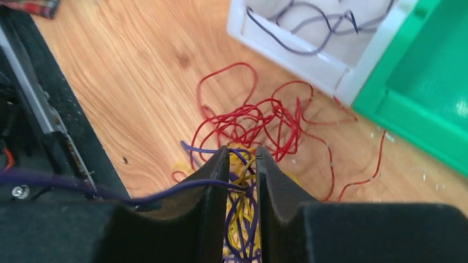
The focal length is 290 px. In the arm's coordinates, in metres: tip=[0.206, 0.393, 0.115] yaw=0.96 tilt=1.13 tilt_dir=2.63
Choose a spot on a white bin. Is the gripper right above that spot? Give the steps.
White bin: at (336, 70)
Spot straight below the gripper: (272, 169)
Offset right in the image ≈ 0.054 m
Offset up in the image ≈ 0.066 m
Image right, in the arm's axes = (cos(yaw), sin(yaw)) = (cos(0.96), sin(0.96)) = (0.574, 0.819)
Image up, in the arm's axes = (-sin(yaw), cos(yaw)) = (-0.819, 0.574)
Move = offset right × image right + offset up × image up = 0.054 × (0.574, 0.819) + 0.066 × (-0.819, 0.574) = (-0.023, 0.082) m
New position = tip + move = (0.206, 0.393) + (-0.023, 0.082) = (0.183, 0.475) m
Distance to move = √((-0.023)² + 0.082²) = 0.085 m
Lined up (within 0.02 m)? 0.085 ≥ 0.02, so no
